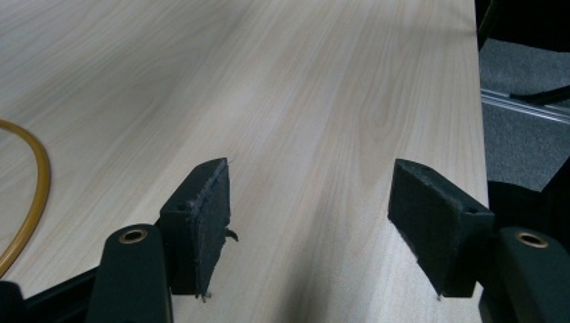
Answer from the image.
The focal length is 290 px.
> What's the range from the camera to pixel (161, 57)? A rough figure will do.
Roughly 25 cm.
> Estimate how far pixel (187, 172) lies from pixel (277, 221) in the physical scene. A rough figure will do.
I'd say 6 cm.
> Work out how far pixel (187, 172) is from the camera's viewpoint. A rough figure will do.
That's 18 cm.
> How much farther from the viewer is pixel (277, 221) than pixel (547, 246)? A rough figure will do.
About 10 cm.
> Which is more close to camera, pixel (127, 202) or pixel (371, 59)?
That would be pixel (127, 202).
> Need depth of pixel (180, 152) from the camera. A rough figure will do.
19 cm from the camera.
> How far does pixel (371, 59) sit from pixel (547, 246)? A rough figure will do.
Estimated: 22 cm.
